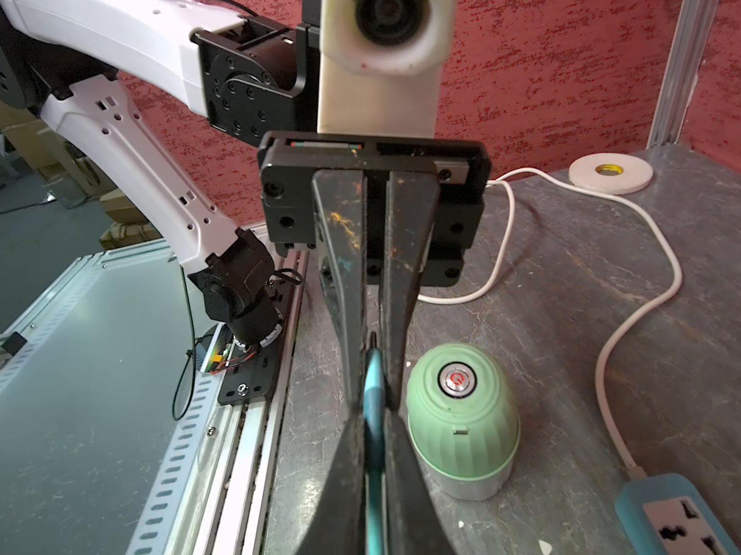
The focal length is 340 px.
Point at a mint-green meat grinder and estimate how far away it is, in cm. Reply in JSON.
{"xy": [462, 421], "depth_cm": 23.5}
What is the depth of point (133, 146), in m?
0.33
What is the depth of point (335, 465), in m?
0.08
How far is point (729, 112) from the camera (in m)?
0.56
